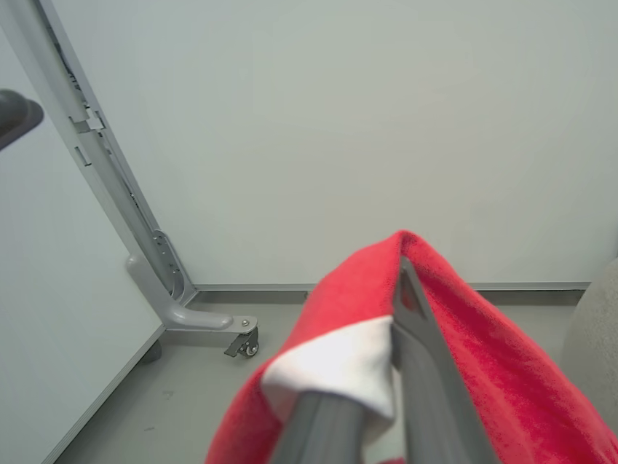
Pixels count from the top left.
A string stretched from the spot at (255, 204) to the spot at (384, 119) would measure 31 centimetres.
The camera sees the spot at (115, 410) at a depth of 75 centimetres.
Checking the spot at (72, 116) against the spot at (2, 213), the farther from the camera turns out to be the spot at (72, 116).
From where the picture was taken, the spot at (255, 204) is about 74 centimetres away.
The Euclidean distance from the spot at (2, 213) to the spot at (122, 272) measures 22 centimetres.
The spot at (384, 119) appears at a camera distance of 57 centimetres.
